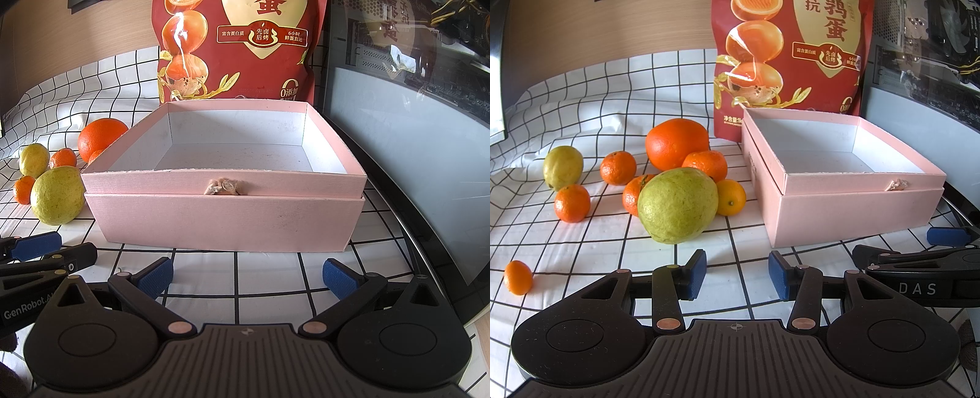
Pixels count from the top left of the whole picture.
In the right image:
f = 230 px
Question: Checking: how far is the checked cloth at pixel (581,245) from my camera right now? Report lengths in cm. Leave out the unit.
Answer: 17.7

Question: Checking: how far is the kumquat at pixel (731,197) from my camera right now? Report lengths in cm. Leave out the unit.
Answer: 20.4

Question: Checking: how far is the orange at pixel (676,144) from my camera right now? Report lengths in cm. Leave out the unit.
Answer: 24.6

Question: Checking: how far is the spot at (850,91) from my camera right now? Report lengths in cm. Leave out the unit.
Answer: 30.0

